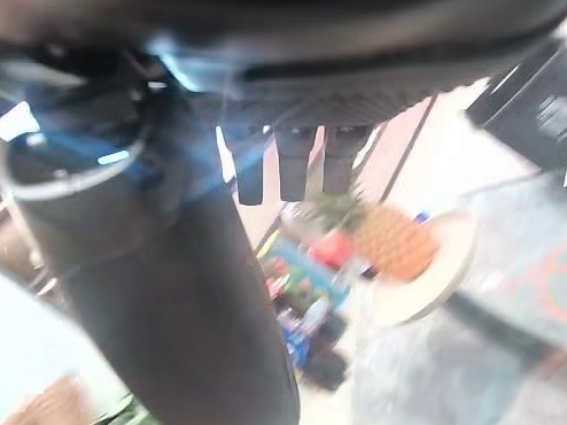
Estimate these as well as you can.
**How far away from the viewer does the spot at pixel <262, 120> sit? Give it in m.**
About 0.072 m.

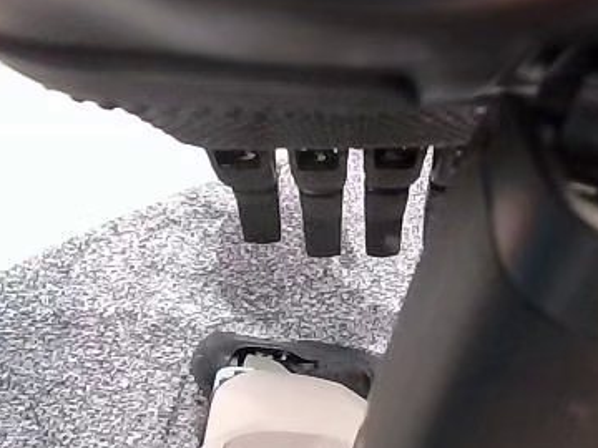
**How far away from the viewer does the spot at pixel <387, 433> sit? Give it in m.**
About 0.081 m.

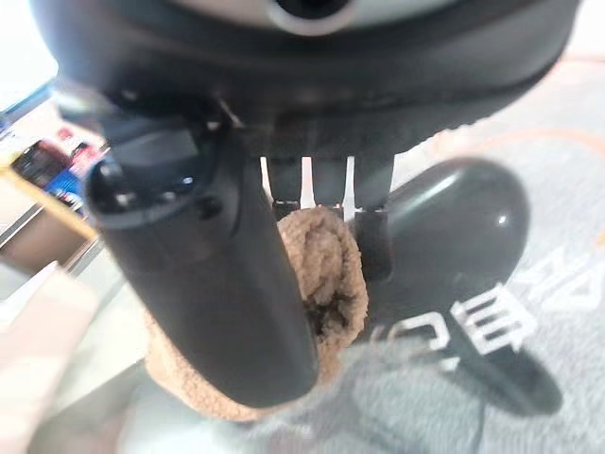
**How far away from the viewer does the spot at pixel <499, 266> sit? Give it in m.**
About 0.131 m.

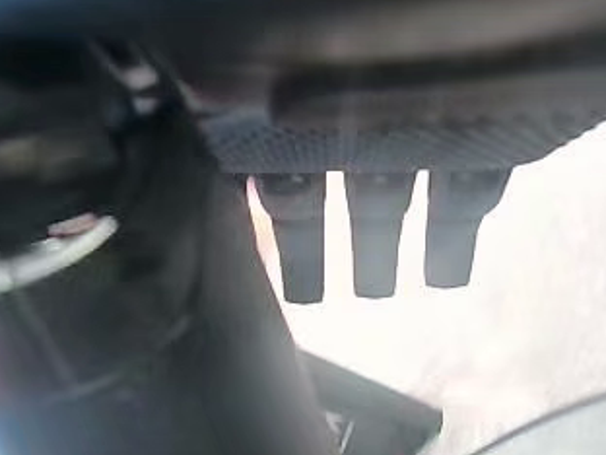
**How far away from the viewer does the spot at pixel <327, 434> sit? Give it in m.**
About 0.075 m.

